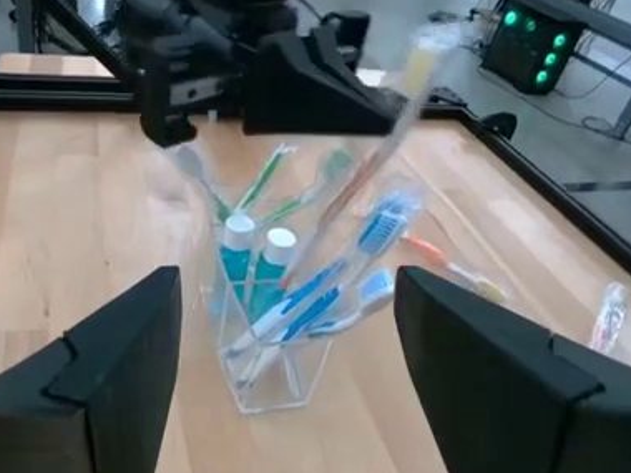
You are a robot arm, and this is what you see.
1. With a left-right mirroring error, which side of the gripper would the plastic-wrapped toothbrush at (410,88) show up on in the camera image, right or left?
left
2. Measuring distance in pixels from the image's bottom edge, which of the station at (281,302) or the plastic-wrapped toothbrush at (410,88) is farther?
the plastic-wrapped toothbrush
